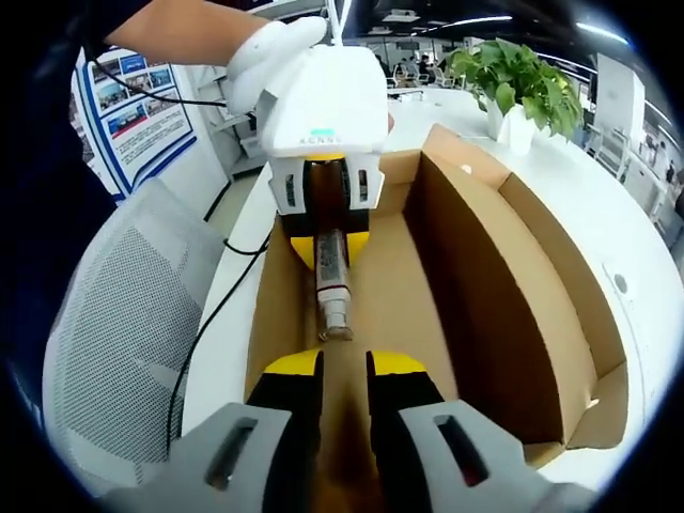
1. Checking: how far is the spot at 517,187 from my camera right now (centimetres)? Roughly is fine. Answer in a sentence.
The depth of the spot at 517,187 is 23 cm.
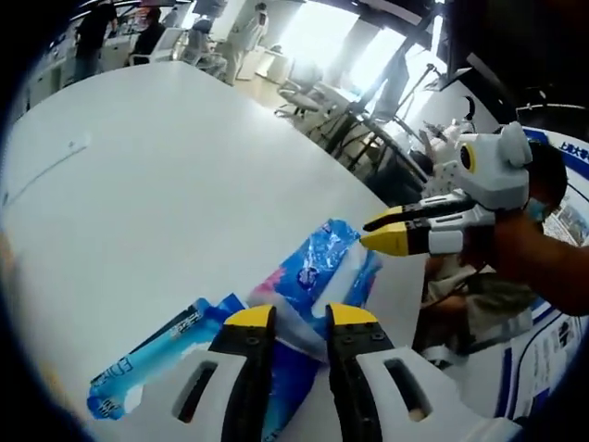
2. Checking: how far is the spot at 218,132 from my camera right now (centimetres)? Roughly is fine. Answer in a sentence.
The depth of the spot at 218,132 is 31 cm.
